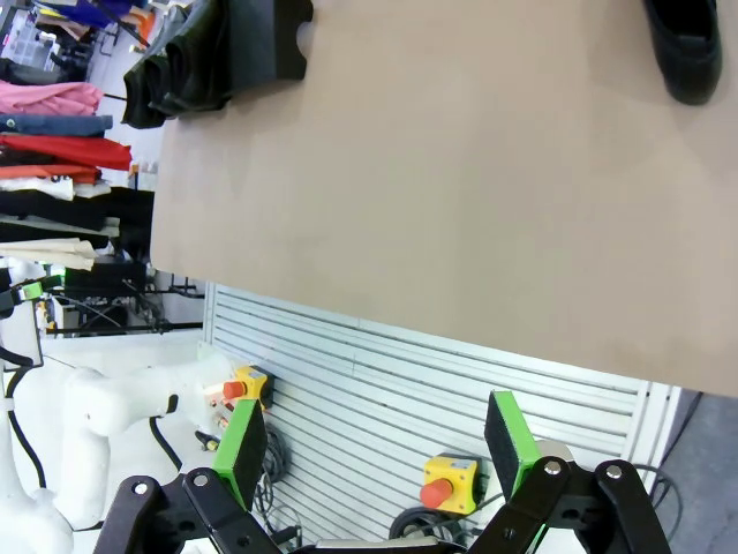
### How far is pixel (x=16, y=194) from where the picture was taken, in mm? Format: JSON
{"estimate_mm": 1307}

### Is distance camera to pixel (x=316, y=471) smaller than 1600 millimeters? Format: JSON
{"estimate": true}

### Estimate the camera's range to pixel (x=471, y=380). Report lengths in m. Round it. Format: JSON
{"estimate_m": 0.61}

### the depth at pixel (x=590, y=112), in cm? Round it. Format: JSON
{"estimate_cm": 37}

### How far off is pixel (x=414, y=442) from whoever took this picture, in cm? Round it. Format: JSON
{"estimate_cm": 67}

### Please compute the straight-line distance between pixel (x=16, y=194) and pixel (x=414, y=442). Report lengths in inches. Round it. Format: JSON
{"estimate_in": 72}

